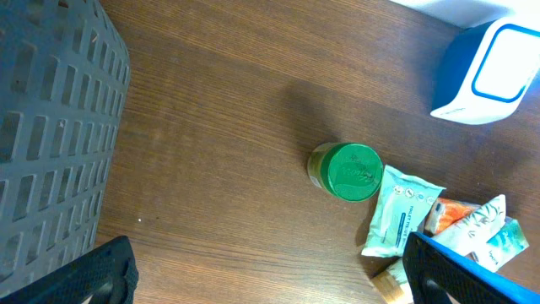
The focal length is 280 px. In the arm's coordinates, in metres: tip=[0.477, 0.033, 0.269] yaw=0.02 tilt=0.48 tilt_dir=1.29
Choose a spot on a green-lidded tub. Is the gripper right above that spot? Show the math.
Green-lidded tub: at (343, 164)
Going straight down, the gripper lands at: (238, 177)
Gap right in the picture ≈ 0.109 m
Gap up in the picture ≈ 0.022 m
Picture right, in the arm's axes = (cos(yaw), sin(yaw)) = (cos(0.02), sin(0.02)) = (1.000, 0.020)
Picture up, in the arm's axes = (-sin(yaw), cos(yaw)) = (-0.020, 1.000)
Move = gap right × picture right + gap up × picture up = 0.109 × (1.000, 0.020) + 0.022 × (-0.020, 1.000) = (0.109, 0.024) m
Goal = tip + move = (0.477, 0.033) + (0.109, 0.024) = (0.586, 0.057) m
Distance to move = √(0.109² + 0.024²) = 0.112 m
Lined up (within 0.02 m)? 0.112 ≥ 0.02, so no
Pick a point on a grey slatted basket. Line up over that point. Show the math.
Grey slatted basket: at (64, 57)
Going straight down, the gripper lands at: (238, 177)
Gap right in the picture ≈ -0.121 m
Gap up in the picture ≈ 0.095 m
Picture right, in the arm's axes = (cos(yaw), sin(yaw)) = (cos(0.02), sin(0.02)) = (1.000, 0.020)
Picture up, in the arm's axes = (-sin(yaw), cos(yaw)) = (-0.020, 1.000)
Move = gap right × picture right + gap up × picture up = -0.121 × (1.000, 0.020) + 0.095 × (-0.020, 1.000) = (-0.123, 0.093) m
Goal = tip + move = (0.477, 0.033) + (-0.123, 0.093) = (0.354, 0.126) m
Distance to move = √((-0.123)² + 0.093²) = 0.154 m
Lined up already (within 0.02 m)? 0.154 ≥ 0.02, so no
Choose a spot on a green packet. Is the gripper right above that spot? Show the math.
Green packet: at (409, 194)
Going straight down, the gripper lands at: (238, 177)
Gap right in the picture ≈ 0.233 m
Gap up in the picture ≈ -0.023 m
Picture right, in the arm's axes = (cos(yaw), sin(yaw)) = (cos(0.02), sin(0.02)) = (1.000, 0.020)
Picture up, in the arm's axes = (-sin(yaw), cos(yaw)) = (-0.020, 1.000)
Move = gap right × picture right + gap up × picture up = 0.233 × (1.000, 0.020) + (-0.023) × (-0.020, 1.000) = (0.233, -0.018) m
Goal = tip + move = (0.477, 0.033) + (0.233, -0.018) = (0.710, 0.015) m
Distance to move = √(0.233² + (-0.018)²) = 0.234 m
Lined up (within 0.02 m)? 0.234 ≥ 0.02, so no
